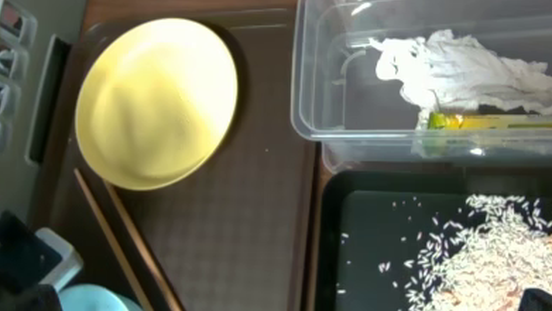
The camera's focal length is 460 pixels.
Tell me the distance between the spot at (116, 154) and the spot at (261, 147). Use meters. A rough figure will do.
about 0.16 m

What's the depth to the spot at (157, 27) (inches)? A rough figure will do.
about 19 in

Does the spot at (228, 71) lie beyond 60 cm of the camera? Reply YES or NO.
NO

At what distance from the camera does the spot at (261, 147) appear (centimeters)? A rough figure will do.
about 44 cm

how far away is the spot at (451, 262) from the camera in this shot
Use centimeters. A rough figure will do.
about 36 cm

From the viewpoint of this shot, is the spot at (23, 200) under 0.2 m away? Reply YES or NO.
NO

